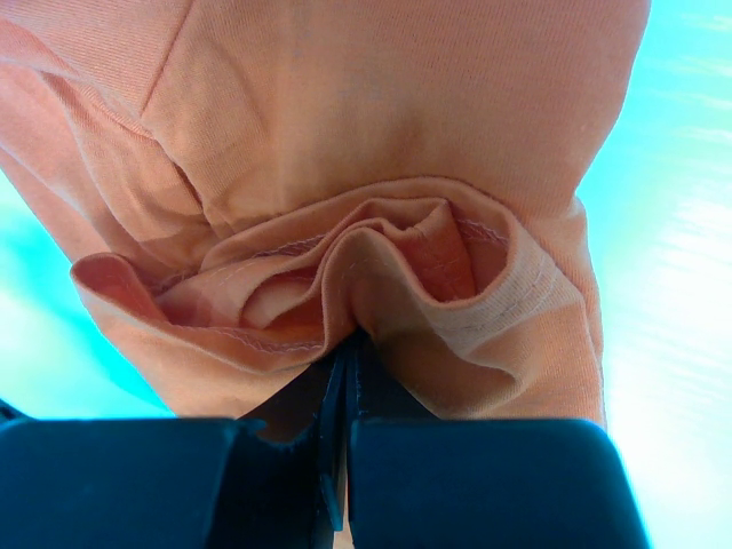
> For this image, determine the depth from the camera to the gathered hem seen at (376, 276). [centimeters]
Approx. 12.0 centimeters
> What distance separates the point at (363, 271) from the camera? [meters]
Approx. 0.121 meters
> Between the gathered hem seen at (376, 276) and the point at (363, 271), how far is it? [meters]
Approx. 0.004 meters
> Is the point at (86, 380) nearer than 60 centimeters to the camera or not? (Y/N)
Y
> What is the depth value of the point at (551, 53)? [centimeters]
Approx. 8.8 centimeters
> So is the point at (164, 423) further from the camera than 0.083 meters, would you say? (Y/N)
N
